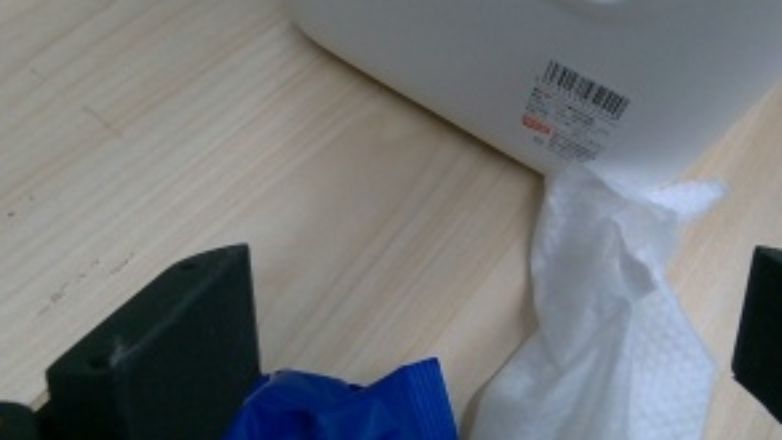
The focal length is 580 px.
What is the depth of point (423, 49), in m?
0.191
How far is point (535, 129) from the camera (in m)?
0.192
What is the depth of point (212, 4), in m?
0.232
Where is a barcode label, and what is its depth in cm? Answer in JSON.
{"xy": [580, 89], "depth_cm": 16.9}
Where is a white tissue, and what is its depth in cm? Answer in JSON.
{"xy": [593, 404], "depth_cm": 16.6}
